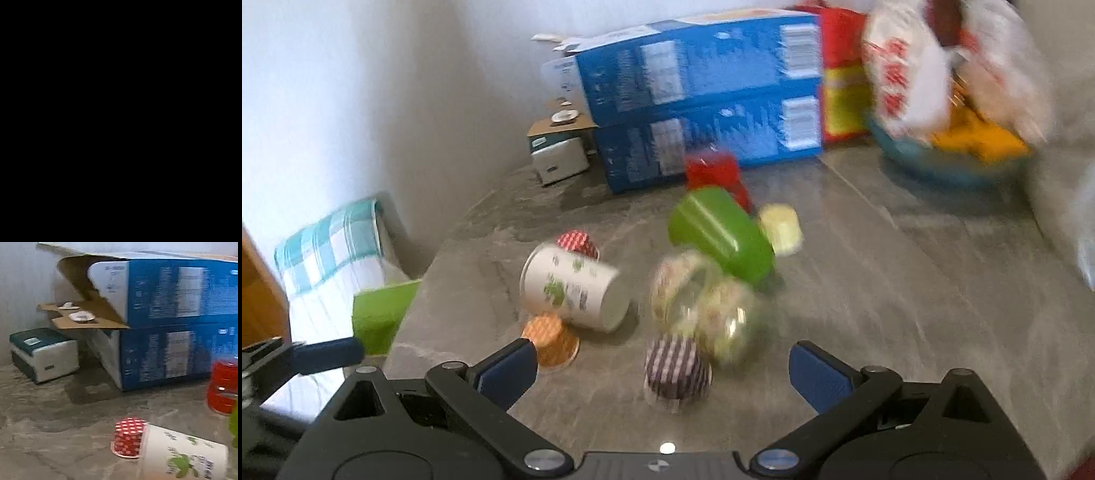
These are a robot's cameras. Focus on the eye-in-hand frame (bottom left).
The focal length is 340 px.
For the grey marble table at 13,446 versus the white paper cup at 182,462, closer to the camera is the white paper cup.
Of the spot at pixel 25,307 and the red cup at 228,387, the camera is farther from the spot at pixel 25,307.
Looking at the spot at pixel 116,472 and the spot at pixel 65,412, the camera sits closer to the spot at pixel 116,472.
